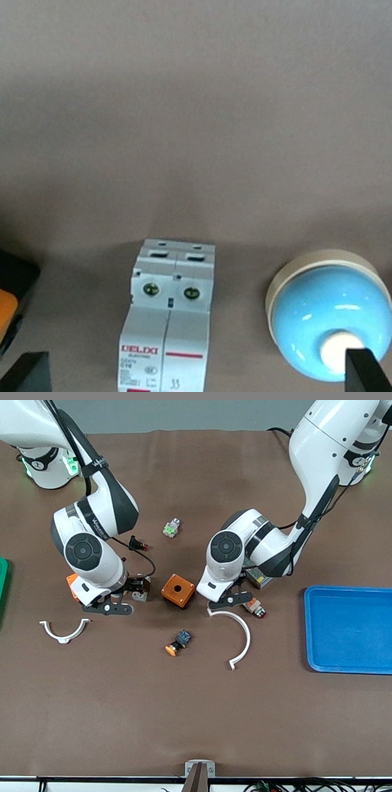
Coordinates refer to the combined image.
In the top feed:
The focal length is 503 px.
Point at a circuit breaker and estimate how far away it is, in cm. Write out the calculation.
Position in the image: (166, 335)
Edge pixels: (120, 336), (208, 345)
Size in the image = sqrt((208 - 120)^2 + (345 - 336)^2) = 88 px
Physical size: about 3.5 cm
Depth = focal length * physical size / size in the image = 503 * 3.5 / 88 = 20.0 cm
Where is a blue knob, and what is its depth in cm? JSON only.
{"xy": [330, 317], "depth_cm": 22.7}
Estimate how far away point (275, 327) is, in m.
0.244
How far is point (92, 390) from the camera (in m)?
0.282
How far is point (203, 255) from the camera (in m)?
0.241
